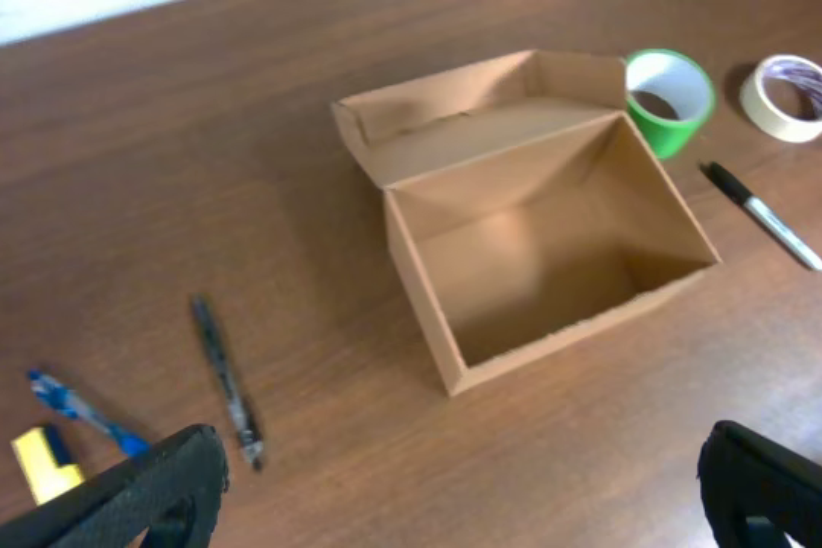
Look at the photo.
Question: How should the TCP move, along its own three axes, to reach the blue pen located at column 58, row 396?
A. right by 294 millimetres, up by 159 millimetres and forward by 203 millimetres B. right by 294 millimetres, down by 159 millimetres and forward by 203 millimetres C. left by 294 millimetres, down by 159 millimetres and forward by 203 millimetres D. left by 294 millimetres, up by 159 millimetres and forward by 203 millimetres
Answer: C

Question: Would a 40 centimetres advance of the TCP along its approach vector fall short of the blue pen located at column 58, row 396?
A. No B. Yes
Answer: A

